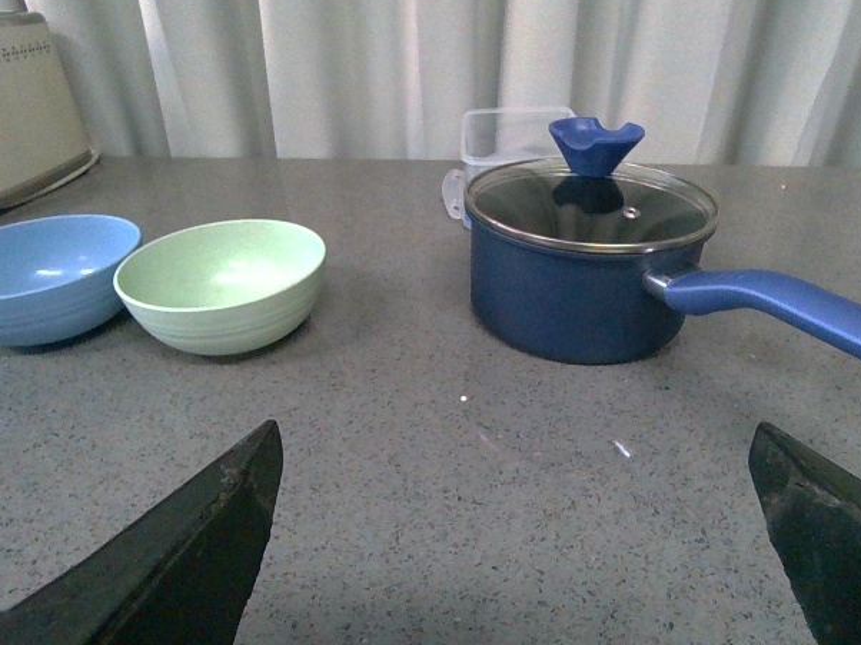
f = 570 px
Report fingertip-to-green bowl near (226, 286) range. Report lengths in cm. Round it. Spell it out. Answer: Thirty-nine centimetres.
